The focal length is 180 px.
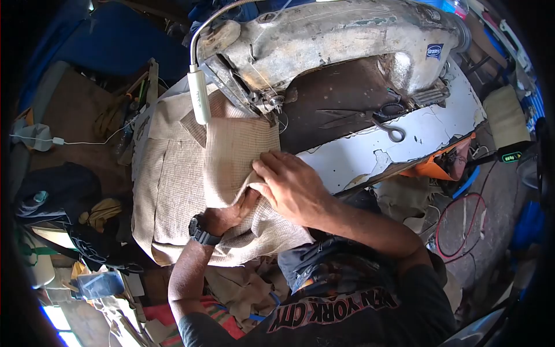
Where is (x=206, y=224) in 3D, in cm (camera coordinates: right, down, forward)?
(-14.1, 10.2, 30.6)

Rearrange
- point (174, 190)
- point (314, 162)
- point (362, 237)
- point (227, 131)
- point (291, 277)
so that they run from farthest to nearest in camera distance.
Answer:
point (291, 277) → point (174, 190) → point (314, 162) → point (227, 131) → point (362, 237)

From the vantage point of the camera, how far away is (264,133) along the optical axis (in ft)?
1.190

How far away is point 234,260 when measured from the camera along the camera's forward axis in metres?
0.442

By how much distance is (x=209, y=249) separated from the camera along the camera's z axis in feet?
1.003

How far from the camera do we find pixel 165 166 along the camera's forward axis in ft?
1.459

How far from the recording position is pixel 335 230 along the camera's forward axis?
0.262m

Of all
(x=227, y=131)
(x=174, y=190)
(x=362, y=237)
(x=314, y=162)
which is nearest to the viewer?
(x=362, y=237)

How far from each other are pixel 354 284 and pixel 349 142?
30.2 cm

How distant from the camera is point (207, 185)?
285 millimetres

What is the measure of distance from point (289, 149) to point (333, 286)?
0.314 meters

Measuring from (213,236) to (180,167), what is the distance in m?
0.228

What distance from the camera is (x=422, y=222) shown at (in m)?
0.817

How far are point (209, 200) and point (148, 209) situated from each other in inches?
13.06

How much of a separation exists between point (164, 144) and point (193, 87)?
0.360m

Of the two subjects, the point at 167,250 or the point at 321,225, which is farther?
the point at 167,250

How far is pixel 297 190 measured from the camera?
10.26 inches

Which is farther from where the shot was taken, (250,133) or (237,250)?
(237,250)

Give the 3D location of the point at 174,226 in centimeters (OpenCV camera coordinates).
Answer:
(-28.2, 14.8, 39.6)

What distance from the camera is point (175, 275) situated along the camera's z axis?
0.282 metres

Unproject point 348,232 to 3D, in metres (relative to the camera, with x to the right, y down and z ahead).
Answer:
(0.109, 0.098, 0.260)

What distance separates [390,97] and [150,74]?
116.1 cm

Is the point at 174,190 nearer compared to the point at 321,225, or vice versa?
the point at 321,225
